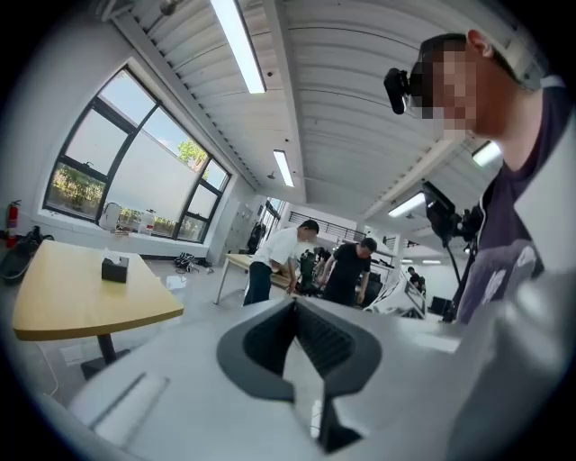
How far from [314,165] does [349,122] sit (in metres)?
1.18

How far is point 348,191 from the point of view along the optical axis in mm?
2989

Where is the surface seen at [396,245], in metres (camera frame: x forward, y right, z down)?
(3.581, 3.288, 0.442)

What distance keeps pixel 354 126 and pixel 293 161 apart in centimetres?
144.1

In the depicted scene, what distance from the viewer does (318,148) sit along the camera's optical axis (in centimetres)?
203.2

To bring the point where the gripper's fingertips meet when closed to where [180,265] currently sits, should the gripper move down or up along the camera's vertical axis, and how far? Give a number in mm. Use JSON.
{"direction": "down", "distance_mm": 574}

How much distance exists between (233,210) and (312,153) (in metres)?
2.30

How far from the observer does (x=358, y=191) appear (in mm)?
2821

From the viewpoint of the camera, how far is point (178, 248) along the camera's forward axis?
7.680ft

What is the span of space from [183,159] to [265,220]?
324.8 centimetres

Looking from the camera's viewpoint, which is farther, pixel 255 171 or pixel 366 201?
pixel 255 171

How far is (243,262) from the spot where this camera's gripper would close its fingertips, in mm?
1726

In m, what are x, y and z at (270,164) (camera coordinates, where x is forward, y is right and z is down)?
(3.001, -0.463, -1.577)

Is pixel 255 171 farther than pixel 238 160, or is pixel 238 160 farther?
pixel 255 171

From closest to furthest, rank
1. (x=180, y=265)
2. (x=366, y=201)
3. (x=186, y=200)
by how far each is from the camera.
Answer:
(x=180, y=265)
(x=186, y=200)
(x=366, y=201)

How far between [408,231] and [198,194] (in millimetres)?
5940

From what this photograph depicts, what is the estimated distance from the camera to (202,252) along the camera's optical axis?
119.44 inches

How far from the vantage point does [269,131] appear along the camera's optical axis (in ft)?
6.43

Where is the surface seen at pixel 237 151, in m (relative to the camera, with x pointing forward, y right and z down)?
(2.831, -1.249, -1.877)

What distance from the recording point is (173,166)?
6.518 ft

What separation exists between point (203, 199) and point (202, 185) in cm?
33.5

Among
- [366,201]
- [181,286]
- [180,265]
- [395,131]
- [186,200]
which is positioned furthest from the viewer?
[366,201]

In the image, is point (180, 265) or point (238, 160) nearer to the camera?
point (180, 265)

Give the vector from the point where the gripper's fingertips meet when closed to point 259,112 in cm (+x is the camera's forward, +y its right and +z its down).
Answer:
(149.1, -45.6, -180.6)

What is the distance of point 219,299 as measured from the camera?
1663 millimetres

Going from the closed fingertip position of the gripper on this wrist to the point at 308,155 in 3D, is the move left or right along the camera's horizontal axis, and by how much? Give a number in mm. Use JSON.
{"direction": "right", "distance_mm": 323}

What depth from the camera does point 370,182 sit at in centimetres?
236.8
